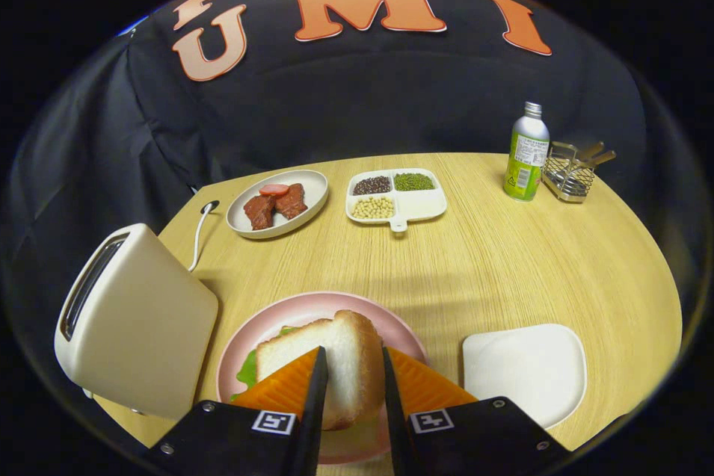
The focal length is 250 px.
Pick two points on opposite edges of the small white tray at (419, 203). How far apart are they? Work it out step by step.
Real size: about 16.4 cm
Opposite edges: (345, 200), (445, 200)
Size in pixels = 445 - 345 = 100 px
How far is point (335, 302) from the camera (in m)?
0.244
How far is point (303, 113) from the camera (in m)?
0.558
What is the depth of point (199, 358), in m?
0.212
